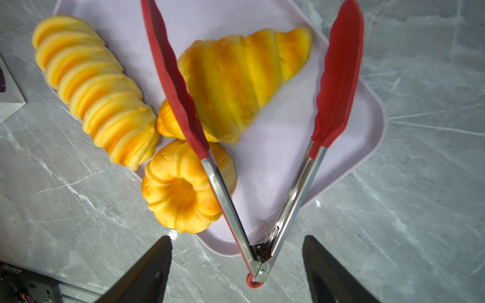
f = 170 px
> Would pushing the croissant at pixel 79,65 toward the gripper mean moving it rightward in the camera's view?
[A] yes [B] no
A
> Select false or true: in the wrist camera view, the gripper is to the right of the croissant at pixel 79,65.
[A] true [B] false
A
